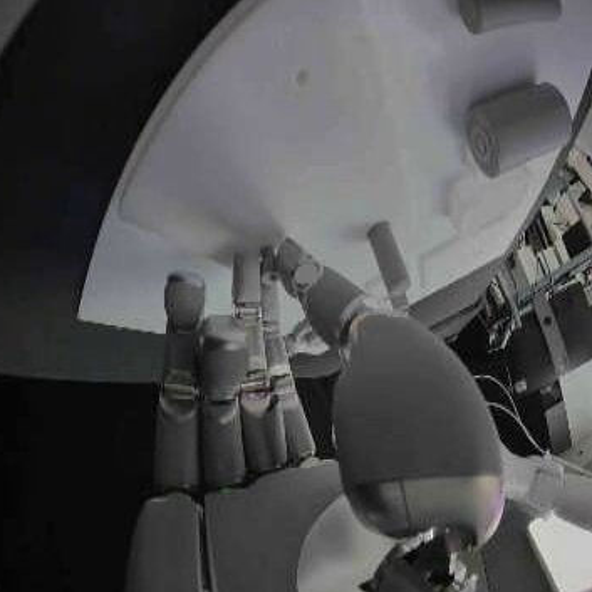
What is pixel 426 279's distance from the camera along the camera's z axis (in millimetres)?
280

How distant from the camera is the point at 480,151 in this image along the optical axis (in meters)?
0.090

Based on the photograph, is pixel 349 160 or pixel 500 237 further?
pixel 500 237

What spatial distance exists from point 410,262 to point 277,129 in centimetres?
19.4

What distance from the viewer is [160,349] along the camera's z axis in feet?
0.751

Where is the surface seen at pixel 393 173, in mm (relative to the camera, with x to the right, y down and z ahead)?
(49, -53, 106)

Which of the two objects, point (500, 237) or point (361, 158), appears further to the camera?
point (500, 237)

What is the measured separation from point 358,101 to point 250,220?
6.3 centimetres

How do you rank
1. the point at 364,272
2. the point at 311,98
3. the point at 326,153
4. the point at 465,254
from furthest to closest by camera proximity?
the point at 465,254, the point at 364,272, the point at 326,153, the point at 311,98

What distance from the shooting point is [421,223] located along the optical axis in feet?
0.548

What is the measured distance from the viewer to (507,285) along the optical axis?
72.8 centimetres

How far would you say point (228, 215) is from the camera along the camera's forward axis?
101 mm

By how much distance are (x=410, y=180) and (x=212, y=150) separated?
0.112m

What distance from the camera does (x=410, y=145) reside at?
102mm

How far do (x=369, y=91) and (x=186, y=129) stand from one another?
0.064 m

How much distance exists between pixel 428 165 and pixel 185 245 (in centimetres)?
14.1

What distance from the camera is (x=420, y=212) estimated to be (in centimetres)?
15.3

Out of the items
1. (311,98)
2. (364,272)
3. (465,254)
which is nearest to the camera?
(311,98)

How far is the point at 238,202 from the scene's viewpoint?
97 mm

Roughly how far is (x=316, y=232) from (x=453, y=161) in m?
0.098

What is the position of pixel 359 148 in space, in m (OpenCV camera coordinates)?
(0.026, -0.052, 0.090)

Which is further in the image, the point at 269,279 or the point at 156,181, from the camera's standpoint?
the point at 269,279

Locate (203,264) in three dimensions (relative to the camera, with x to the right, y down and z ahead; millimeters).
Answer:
(-57, -17, 134)
